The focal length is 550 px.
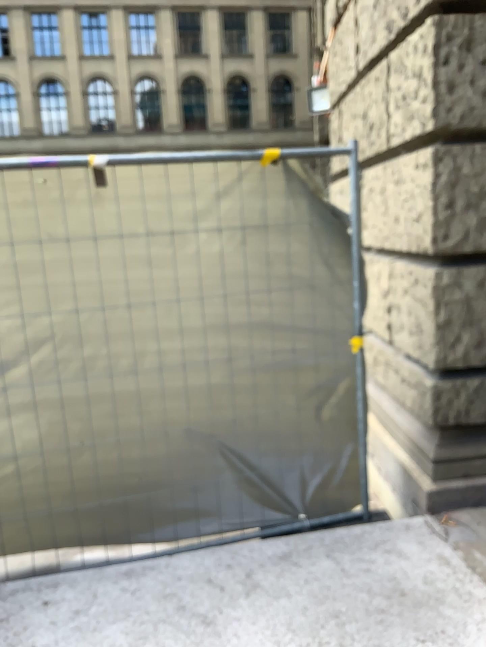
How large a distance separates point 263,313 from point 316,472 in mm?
881

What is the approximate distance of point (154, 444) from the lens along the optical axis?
289 centimetres

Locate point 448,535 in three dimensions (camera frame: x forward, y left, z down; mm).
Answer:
(2330, -865, 909)

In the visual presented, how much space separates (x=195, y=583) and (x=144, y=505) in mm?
815

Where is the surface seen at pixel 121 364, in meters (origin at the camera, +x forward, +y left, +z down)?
(2.77, 0.62, 0.21)

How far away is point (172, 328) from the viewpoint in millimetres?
2740

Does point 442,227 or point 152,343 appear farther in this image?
point 152,343

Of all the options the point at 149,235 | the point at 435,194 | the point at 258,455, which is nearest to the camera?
the point at 435,194

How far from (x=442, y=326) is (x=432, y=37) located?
1199 millimetres

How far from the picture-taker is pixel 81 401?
2.79 metres

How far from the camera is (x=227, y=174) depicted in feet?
7.99

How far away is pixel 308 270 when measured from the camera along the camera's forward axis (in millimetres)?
2645

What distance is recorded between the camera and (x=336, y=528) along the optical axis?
2480mm

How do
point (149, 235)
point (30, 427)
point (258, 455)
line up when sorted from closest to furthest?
1. point (149, 235)
2. point (30, 427)
3. point (258, 455)

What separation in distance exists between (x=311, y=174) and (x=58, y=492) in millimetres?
2036

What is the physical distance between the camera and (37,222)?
238 cm

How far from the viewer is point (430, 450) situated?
254 cm

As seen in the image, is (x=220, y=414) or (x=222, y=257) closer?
(x=222, y=257)

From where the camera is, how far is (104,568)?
231 centimetres

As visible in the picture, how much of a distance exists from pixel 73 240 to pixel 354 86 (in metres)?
2.01

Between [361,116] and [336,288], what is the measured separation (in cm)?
118

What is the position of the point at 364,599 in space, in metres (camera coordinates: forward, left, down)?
(1.99, -0.44, 1.00)

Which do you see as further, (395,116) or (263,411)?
(263,411)
